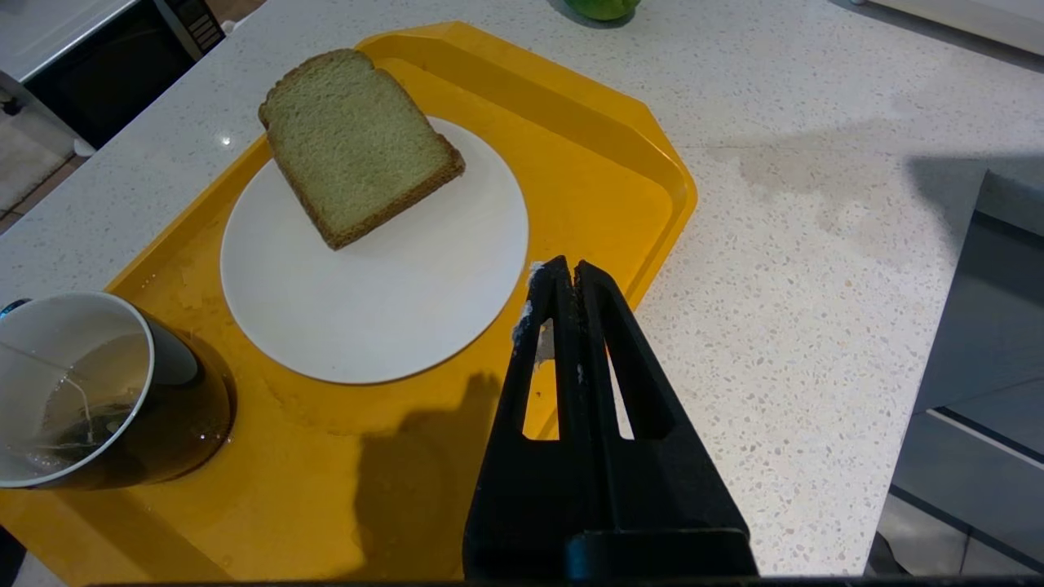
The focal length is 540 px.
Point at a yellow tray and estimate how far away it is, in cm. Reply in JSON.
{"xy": [587, 164], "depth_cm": 39.3}
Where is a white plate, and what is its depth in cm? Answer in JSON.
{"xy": [391, 310], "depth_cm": 34.1}
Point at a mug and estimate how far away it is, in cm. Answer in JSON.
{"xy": [99, 391], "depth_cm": 26.8}
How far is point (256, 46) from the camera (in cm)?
44.4
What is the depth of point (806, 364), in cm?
33.1
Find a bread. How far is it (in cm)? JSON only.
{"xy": [355, 142], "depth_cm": 35.8}
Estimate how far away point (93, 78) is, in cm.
123.7
